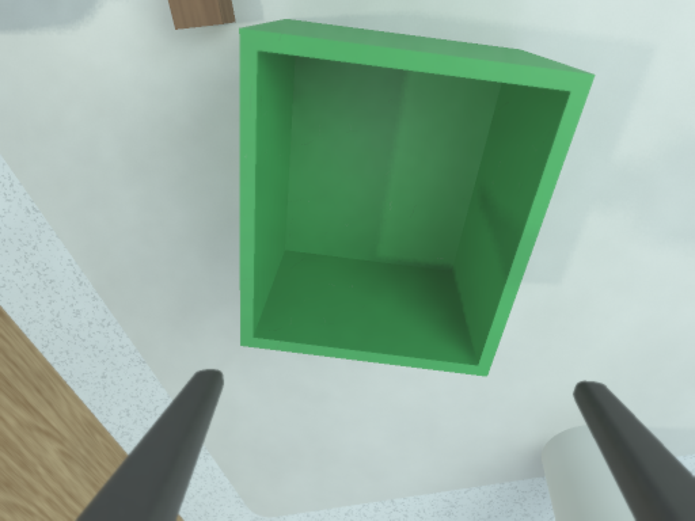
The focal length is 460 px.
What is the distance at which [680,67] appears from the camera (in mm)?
198

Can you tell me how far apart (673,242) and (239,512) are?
0.363m

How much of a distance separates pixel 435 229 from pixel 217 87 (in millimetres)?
126

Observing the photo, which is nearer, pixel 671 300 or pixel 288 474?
pixel 671 300

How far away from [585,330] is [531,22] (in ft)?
0.561

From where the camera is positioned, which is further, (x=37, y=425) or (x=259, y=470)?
(x=37, y=425)

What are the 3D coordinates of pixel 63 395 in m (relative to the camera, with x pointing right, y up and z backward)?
(-0.376, -0.178, -0.608)

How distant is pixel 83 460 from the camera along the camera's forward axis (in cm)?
61.0

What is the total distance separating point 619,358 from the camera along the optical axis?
277mm

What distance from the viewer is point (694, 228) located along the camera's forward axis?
0.233m

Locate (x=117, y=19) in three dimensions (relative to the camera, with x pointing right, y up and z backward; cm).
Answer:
(-10.0, 10.5, -20.1)

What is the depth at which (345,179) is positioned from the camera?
8.97 inches

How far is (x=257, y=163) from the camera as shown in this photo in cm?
15.1

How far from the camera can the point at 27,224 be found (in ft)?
0.834

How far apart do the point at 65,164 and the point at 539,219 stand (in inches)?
8.91

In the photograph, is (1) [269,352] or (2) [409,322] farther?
(1) [269,352]

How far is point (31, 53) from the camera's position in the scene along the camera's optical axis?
0.210 metres
